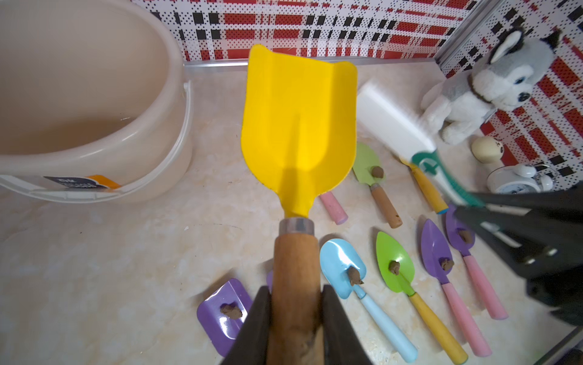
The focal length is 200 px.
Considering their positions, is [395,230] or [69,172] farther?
[395,230]

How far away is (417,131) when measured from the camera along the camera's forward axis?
188 mm

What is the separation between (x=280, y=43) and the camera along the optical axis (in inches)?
21.03

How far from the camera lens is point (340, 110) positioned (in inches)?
4.95

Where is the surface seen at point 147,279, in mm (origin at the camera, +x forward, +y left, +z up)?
(297, 214, -135)

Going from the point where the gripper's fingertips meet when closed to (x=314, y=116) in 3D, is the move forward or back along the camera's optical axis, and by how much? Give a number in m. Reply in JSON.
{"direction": "forward", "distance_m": 0.031}

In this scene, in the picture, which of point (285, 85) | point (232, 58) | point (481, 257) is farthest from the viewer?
point (232, 58)

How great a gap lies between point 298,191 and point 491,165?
680mm

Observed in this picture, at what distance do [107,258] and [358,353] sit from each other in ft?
1.243

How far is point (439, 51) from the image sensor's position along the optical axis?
2.270 feet

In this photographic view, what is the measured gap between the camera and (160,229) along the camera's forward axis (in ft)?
1.065

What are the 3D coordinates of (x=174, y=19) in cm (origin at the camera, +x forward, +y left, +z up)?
(41.4, 24.3, 30.3)

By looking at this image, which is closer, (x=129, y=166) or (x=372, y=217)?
(x=129, y=166)

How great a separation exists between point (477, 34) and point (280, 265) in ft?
2.913

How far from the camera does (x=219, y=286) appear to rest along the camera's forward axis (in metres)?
0.314

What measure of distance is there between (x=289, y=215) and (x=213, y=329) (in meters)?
0.271

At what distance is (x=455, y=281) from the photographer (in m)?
0.400

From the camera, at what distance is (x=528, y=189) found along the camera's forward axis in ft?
1.427

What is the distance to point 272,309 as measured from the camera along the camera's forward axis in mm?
83

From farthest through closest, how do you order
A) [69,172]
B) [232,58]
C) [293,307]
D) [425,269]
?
[232,58] → [425,269] → [69,172] → [293,307]

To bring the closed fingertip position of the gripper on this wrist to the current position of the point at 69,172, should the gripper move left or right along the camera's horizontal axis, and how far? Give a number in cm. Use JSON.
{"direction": "left", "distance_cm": 18.6}

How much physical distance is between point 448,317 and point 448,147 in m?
0.374

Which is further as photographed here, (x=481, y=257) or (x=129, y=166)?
(x=481, y=257)

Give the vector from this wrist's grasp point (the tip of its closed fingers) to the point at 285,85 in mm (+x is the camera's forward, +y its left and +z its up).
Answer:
(30, 6, 105)

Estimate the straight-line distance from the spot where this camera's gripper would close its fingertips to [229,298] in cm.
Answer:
25.2

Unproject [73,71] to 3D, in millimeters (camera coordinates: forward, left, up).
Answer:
(270, 293, 134)

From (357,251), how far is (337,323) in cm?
33.5
